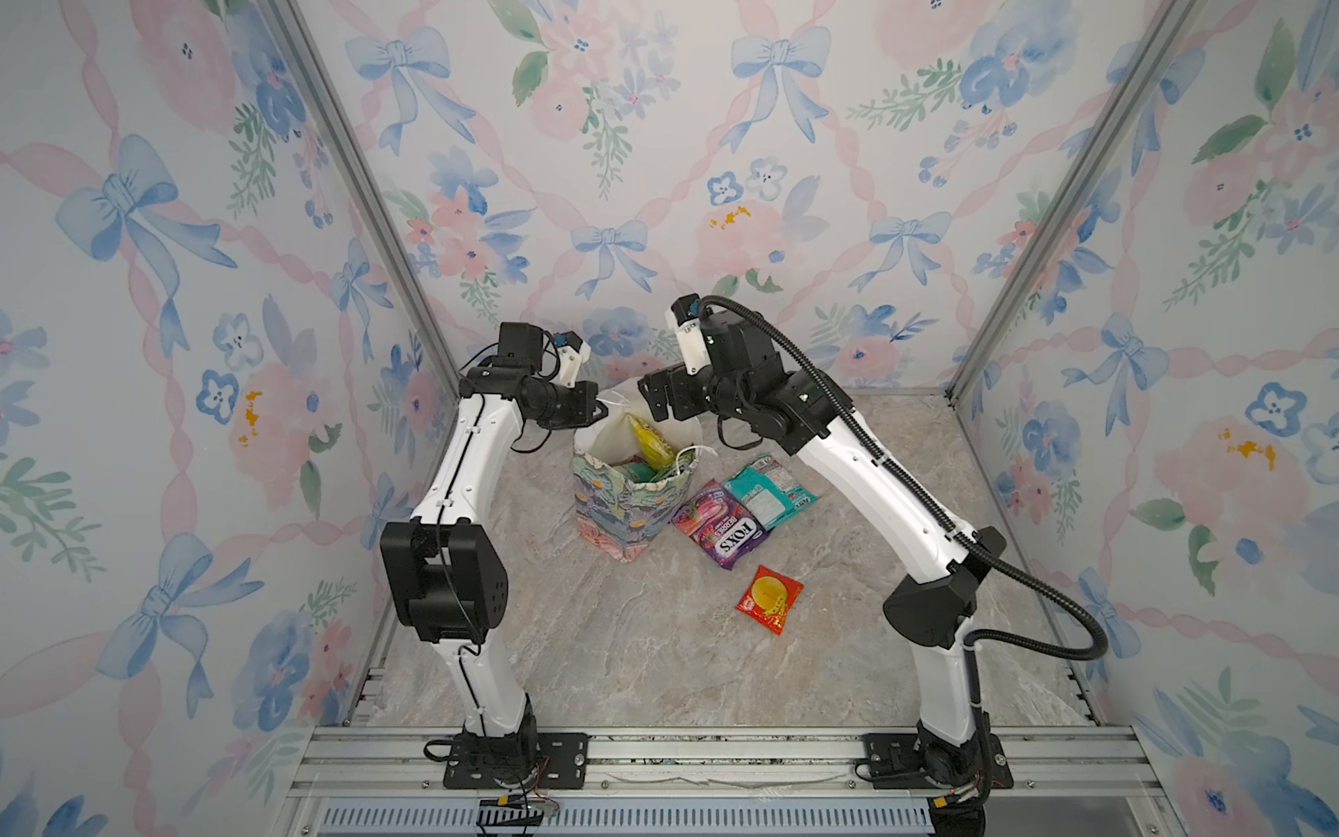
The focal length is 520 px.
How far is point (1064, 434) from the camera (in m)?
0.930
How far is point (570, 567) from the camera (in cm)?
95.0
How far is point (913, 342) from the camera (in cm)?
116.7
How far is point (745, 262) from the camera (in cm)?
102.3
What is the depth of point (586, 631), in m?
0.882
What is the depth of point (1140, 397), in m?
0.771
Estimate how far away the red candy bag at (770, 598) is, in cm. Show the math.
Edge pixels: (758, 622), (782, 574)
Actual span ≈ 9.4 cm
Apparent span = √((782 - 758)² + (622 - 574)²) = 54 px
Distance = focal length · actual span / apparent span = 520 · 9.4 / 54 = 90.5 cm
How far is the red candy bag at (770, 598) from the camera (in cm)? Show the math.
Edge pixels: (746, 586), (793, 610)
Actual span ≈ 8.7 cm
Apparent span = √((793 - 746)² + (610 - 586)²) = 53 px
Distance = focal length · actual span / apparent span = 520 · 8.7 / 53 = 85.4 cm
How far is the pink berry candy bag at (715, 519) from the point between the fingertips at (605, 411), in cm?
29.6
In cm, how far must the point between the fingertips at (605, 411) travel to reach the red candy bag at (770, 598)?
42.8
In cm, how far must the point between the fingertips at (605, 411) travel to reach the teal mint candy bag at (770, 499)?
36.9
